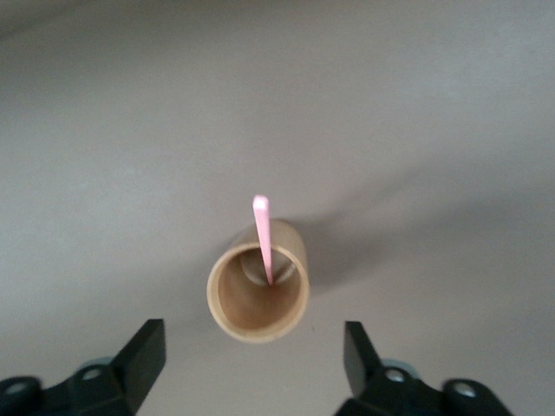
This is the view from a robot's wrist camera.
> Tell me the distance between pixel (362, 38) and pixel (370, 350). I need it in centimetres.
approximately 33.5 centimeters
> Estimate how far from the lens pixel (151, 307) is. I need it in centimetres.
approximately 40.7 centimeters
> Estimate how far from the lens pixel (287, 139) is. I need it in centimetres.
approximately 37.3 centimeters
